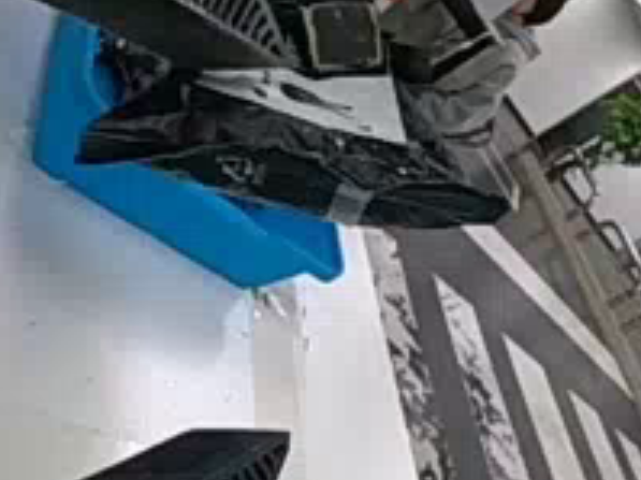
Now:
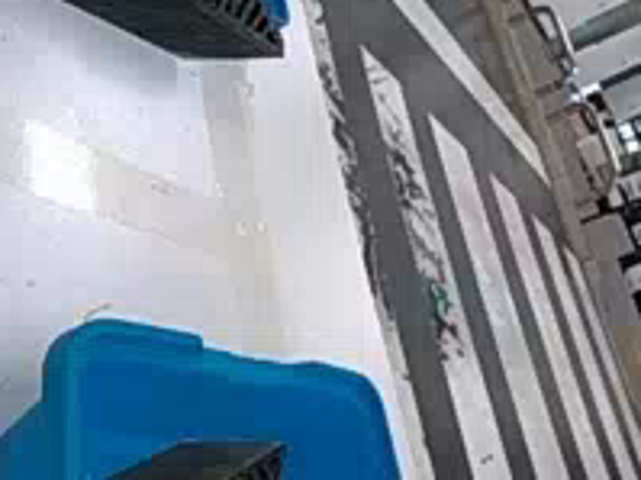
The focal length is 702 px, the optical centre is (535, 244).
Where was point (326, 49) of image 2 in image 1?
[401, 282]
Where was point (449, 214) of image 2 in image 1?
[529, 437]
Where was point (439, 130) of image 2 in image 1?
[514, 349]
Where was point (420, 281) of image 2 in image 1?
out of view
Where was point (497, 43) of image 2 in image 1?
[566, 259]
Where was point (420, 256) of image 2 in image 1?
out of view
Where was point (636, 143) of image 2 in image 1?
out of view
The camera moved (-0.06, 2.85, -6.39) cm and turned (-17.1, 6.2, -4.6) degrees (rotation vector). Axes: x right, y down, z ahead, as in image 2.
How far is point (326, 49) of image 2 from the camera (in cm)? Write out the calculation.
Match in image 1: (401, 282)
Lens distortion: small
With the camera's turn undone = (401, 282) rotated by (17.1, -6.2, 4.6) degrees = (320, 52)
Parallax in x = 320 − 326 = -6 px, too small to triangulate
Estimated depth ≈ 292.5 cm
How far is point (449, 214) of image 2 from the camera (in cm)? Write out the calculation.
Match in image 1: (529, 437)
Lens distortion: small
With the camera's turn undone = (529, 437) rotated by (17.1, -6.2, 4.6) degrees = (447, 219)
Parallax in y = 219 − 214 = 5 px, too small to triangulate
Estimated depth ≈ 363.7 cm
